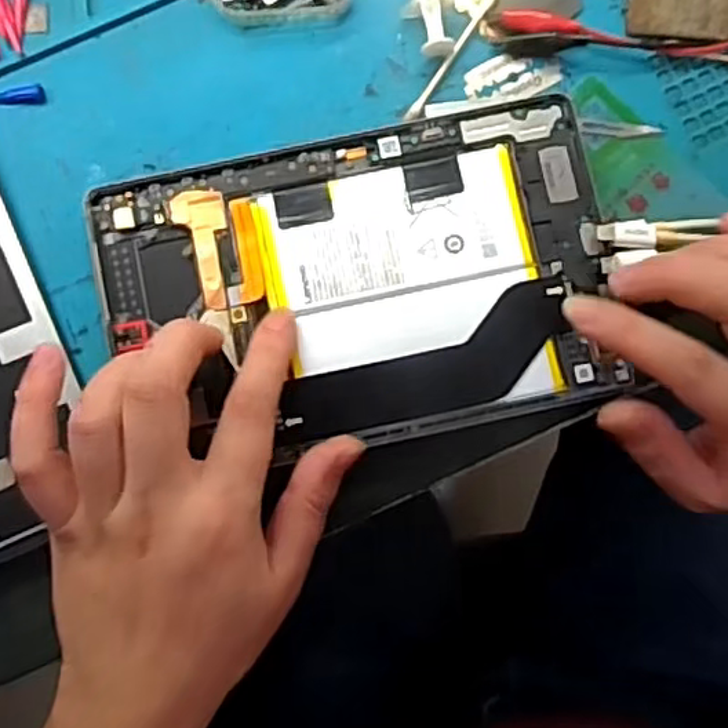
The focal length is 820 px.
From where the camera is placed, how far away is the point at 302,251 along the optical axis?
340mm

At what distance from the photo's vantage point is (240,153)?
0.35 m

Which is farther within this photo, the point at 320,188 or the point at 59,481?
the point at 320,188

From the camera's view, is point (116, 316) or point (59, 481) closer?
point (59, 481)

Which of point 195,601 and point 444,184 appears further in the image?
point 444,184

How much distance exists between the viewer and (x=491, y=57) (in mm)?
354

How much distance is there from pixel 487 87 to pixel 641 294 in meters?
0.12

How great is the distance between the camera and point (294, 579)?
1.015 feet

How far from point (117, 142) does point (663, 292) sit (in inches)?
9.14

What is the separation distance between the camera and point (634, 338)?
29.4cm

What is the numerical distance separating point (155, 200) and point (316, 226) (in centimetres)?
6.9

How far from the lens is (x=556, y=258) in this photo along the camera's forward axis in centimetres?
33.7

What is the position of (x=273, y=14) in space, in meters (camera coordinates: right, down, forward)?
(-0.039, -0.152, 0.355)

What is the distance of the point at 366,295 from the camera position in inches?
13.36

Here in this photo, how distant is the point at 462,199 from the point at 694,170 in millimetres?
101

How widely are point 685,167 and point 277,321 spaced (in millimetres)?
185

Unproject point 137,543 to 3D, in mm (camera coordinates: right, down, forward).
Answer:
(-79, 63, 292)

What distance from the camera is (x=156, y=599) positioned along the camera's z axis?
0.30 metres

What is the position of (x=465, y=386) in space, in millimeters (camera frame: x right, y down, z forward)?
(41, 9, 333)

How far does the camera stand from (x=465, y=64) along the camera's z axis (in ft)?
1.16

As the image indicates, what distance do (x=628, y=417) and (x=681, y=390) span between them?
2.2 cm
